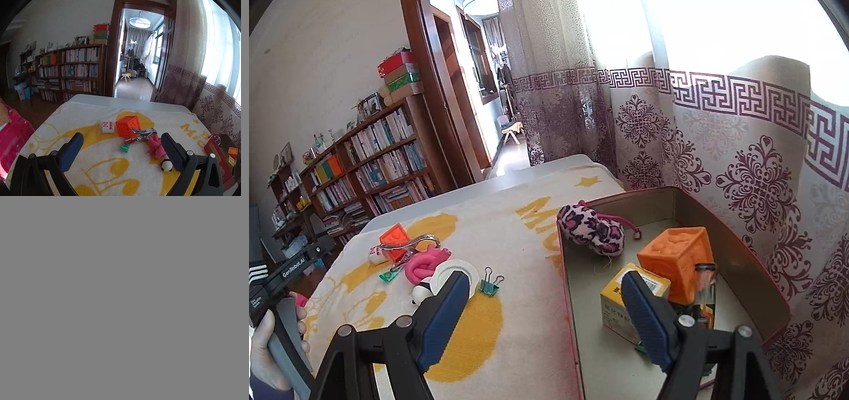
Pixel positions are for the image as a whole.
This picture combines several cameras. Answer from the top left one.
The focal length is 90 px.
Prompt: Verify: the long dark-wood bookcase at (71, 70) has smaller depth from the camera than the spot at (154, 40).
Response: Yes

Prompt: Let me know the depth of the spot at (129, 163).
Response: Approximately 19.3 centimeters.

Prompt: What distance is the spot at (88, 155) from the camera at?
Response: That's 20.1 centimeters.

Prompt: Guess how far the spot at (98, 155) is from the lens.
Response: Roughly 20.6 centimeters from the viewpoint.

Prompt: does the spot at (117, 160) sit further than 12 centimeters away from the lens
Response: Yes

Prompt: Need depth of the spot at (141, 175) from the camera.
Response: Estimated at 16.1 centimeters.

